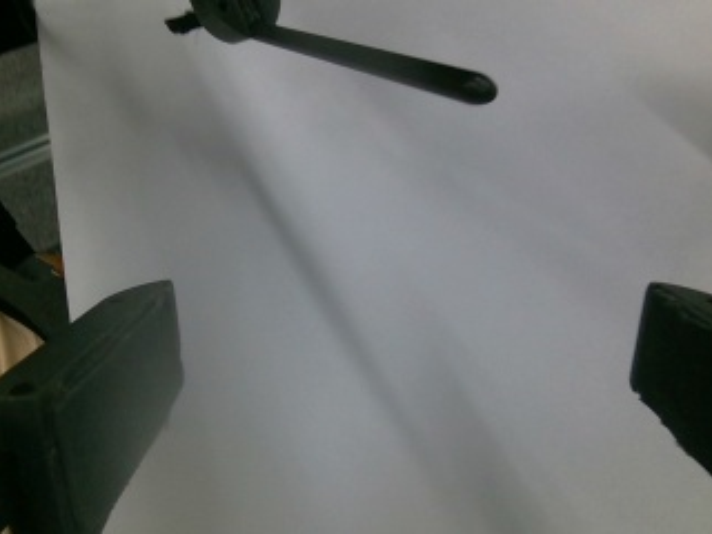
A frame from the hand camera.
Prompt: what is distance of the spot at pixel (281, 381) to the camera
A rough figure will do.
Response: It's 182mm away.

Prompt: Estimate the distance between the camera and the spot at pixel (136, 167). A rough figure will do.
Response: Somewhere near 247mm.

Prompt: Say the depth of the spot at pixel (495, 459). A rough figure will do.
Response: Maybe 160mm.

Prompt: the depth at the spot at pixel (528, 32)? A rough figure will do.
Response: 262mm.

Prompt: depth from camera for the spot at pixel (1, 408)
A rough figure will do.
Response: I'd estimate 55mm.

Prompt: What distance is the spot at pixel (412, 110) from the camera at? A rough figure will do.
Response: Roughly 244mm from the viewpoint.

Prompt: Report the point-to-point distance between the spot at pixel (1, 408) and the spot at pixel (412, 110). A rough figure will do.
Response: 222mm

